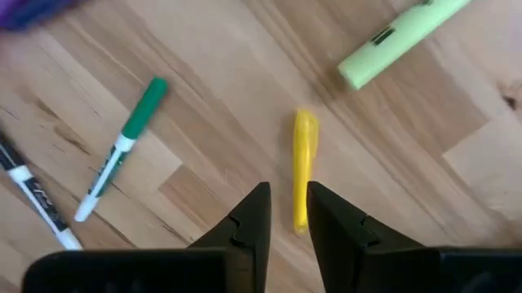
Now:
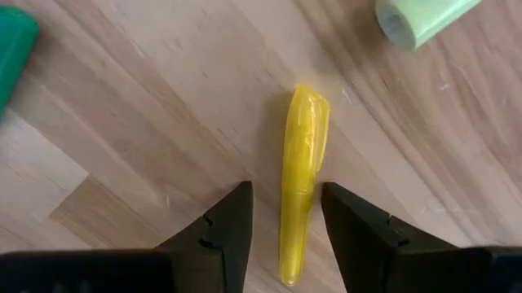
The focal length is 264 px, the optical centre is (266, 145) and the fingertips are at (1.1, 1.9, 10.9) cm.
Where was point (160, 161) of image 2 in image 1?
[223, 155]
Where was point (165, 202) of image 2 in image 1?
[225, 180]
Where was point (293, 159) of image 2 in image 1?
[298, 151]
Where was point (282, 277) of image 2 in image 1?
[295, 226]
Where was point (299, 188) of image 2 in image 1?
[303, 169]
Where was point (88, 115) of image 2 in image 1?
[185, 129]
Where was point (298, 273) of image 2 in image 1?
[303, 222]
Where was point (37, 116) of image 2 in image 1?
[158, 130]
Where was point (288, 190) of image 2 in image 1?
[297, 170]
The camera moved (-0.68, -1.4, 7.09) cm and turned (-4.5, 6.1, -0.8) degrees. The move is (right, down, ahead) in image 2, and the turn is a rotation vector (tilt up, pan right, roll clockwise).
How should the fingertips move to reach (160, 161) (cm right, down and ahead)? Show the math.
In image 1: (223, 155)
Lens distortion: small
Corrected for the turn = (223, 155) rotated by (4.5, -6.1, 0.8) degrees = (194, 133)
Parallax in x = 194 − 160 = 34 px
Pixels from centre = 194 − 266 = -72 px
Depth = (focal length × move right − pixels from centre × move ahead) ÷ parallax = (264 × (-0.68) − (-72) × 7.09) ÷ 34 = (-179.52 − (-510.48)) ÷ 34 = 330.96 ÷ 34 = 9.7 cm
Right of the camera = (x − centre x) × depth ÷ focal length = (160 − 266) × 9.7 ÷ 264 = -3.9 cm
Down from the camera = (y − centre y) × depth ÷ focal length = (161 − 145) × 9.7 ÷ 264 = 0.6 cm
Offset = (right, down, depth) − fingertips = (-3.9, 0.6, 9.7) − (1.1, 1.9, 10.9) = (-5.0, -1.3, -1.2) cm
Between the fingers? maybe
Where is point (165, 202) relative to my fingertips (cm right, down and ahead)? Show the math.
In image 1: (225, 180)
Lens distortion: small
Corrected for the turn = (225, 180) rotated by (4.5, -6.1, 0.8) degrees = (196, 159)
Parallax in y = 159 − 202 = -43 px
Pixels from centre = 159 − 145 = 14 px
Depth = (focal length × move down − pixels from centre × move ahead) ÷ parallax = (264 × (-1.4) − 14 × 7.09) ÷ (-43) = (-369.6 − 99.26) ÷ (-43) = -468.86 ÷ (-43) = 10.9 cm
Right of the camera = (x − centre x) × depth ÷ focal length = (165 − 266) × 10.9 ÷ 264 = -4.2 cm
Down from the camera = (y − centre y) × depth ÷ focal length = (202 − 145) × 10.9 ÷ 264 = 2.4 cm
Offset = (right, down, depth) − fingertips = (-4.2, 2.4, 10.9) − (1.1, 1.9, 10.9) = (-5.3, 0.5, 0.0) cm
Between the fingers? no
